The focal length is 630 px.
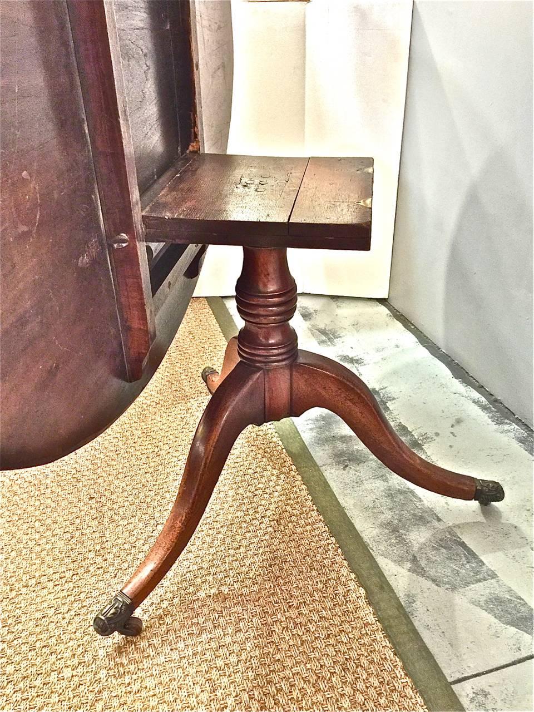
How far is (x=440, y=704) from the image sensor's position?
2.61ft

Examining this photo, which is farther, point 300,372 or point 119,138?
point 300,372

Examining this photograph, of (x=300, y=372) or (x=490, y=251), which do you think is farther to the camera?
(x=490, y=251)

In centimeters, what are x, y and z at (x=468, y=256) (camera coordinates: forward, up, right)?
(146, 23, 47)

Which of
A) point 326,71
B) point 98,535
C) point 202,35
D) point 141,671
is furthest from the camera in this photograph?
point 326,71

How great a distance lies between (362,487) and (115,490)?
18.0 inches

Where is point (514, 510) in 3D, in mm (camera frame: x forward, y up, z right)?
(1109, -272, 437)

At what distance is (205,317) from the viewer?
1790 millimetres

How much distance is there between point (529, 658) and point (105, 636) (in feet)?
1.92

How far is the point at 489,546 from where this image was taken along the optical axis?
3.40ft

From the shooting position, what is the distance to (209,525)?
1.08 m

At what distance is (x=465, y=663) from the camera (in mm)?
857

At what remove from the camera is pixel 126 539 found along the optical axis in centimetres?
105

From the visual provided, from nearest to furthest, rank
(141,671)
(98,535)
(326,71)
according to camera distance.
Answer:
(141,671) < (98,535) < (326,71)

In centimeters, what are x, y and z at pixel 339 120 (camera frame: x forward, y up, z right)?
(168, 63, 19)

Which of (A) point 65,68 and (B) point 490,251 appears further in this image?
(B) point 490,251

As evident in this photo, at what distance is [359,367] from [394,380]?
0.09 meters

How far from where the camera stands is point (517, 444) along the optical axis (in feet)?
4.17

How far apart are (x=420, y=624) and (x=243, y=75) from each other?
4.52 ft

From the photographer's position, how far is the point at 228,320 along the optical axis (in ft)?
5.84

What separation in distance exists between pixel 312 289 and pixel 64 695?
1.34 meters

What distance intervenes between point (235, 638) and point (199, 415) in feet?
1.85

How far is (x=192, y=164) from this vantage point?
3.12 feet
